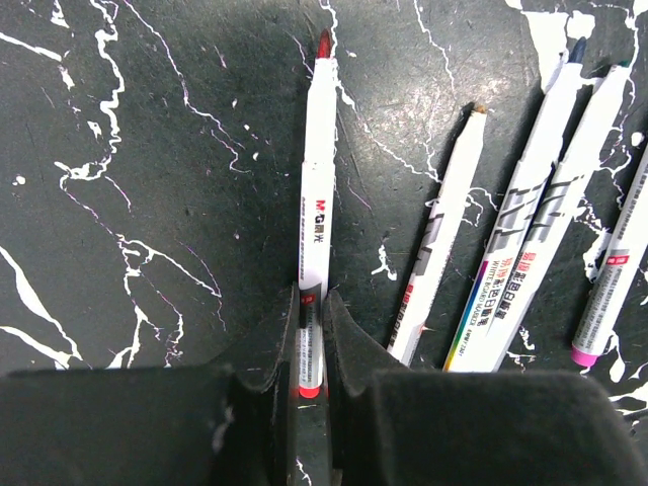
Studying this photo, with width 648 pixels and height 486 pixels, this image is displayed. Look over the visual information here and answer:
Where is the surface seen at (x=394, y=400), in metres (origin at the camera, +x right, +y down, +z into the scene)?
(0.006, 0.013, 0.032)

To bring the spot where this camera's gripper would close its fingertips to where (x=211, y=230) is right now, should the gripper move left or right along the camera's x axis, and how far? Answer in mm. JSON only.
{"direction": "left", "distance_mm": 34}

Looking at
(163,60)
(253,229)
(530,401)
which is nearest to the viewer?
(530,401)

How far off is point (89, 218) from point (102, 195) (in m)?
0.010

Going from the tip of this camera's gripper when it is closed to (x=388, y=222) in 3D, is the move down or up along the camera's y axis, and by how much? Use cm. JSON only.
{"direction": "up", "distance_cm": 2.7}

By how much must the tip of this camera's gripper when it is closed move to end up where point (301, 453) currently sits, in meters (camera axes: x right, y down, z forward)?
(-0.006, 0.084, 0.047)

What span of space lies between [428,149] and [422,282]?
46 millimetres

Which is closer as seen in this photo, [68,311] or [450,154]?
[450,154]

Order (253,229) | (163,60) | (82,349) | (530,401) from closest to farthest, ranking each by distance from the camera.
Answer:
(530,401)
(163,60)
(253,229)
(82,349)

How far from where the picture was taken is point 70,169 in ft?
0.407

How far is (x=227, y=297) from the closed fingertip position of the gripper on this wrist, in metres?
0.032

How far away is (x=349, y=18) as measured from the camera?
0.107m

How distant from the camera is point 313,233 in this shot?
12.5cm

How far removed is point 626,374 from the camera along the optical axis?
18.0cm

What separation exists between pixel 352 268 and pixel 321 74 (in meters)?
0.068

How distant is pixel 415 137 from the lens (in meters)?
0.124

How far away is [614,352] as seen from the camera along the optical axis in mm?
173

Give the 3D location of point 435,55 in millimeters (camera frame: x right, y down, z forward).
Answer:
(34, -54, 113)

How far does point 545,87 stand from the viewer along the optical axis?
0.387 ft

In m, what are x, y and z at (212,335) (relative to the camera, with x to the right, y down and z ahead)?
(-0.042, 0.036, 0.159)

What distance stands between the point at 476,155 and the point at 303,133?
5.3 centimetres

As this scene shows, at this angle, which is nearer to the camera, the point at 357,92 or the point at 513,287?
the point at 357,92

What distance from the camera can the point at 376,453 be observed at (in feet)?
0.098

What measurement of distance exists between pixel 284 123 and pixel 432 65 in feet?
0.152

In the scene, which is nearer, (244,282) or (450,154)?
(450,154)

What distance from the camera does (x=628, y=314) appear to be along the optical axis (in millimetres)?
163
